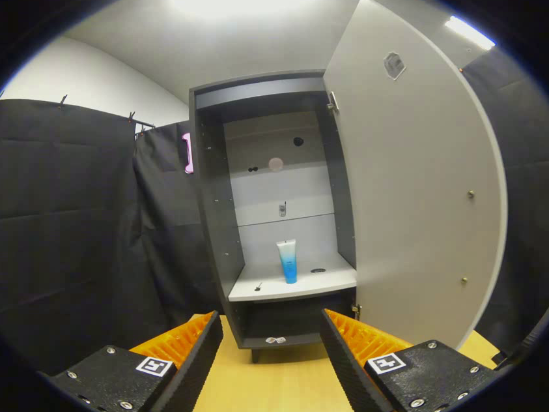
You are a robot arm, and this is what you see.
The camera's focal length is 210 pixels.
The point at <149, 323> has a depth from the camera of 82.2 centimeters.
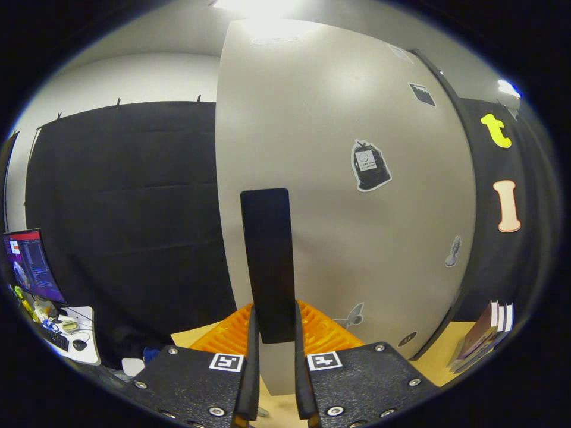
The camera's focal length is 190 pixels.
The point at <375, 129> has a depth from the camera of 14.3 centimeters.
